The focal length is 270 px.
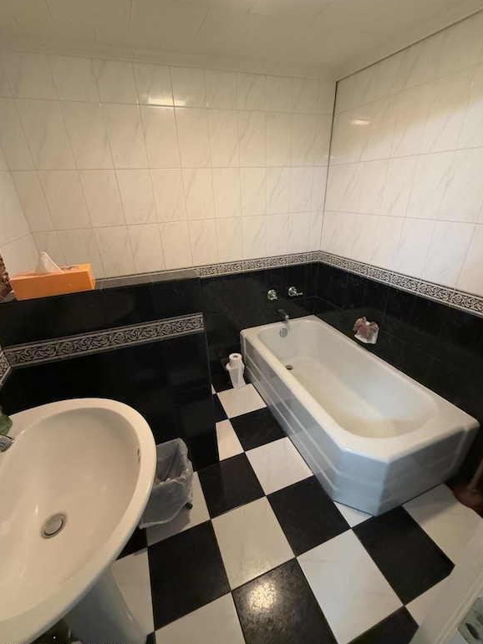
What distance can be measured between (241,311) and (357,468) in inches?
54.7

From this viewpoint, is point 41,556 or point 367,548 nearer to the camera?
point 41,556

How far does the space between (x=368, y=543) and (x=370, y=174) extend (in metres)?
2.01

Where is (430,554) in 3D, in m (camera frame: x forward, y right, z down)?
(1.12, 0.82, 1.01)

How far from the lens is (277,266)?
7.22ft

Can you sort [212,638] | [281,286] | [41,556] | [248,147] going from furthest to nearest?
[281,286] > [248,147] > [212,638] > [41,556]

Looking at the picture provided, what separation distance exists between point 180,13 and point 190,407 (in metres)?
1.72

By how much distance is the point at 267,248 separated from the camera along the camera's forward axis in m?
2.12

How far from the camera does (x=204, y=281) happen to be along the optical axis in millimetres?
2037

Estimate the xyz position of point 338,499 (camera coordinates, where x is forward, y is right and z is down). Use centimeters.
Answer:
(134, 49, 91)

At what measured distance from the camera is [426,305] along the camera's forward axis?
4.86 feet

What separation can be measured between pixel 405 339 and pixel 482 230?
2.22 feet

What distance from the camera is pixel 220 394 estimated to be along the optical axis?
212cm

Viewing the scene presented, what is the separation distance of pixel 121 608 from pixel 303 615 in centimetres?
66

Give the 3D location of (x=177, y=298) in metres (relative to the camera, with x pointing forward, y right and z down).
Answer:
(1.19, -0.28, -0.10)

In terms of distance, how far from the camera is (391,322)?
171 centimetres

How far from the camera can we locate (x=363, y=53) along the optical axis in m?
1.54

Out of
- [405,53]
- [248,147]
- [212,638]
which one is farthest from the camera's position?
[248,147]

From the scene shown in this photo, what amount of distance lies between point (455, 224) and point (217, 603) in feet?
6.41

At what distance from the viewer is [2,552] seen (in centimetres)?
61

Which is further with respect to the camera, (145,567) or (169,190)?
(169,190)

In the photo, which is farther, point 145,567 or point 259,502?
point 259,502

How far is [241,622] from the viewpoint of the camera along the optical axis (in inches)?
38.1
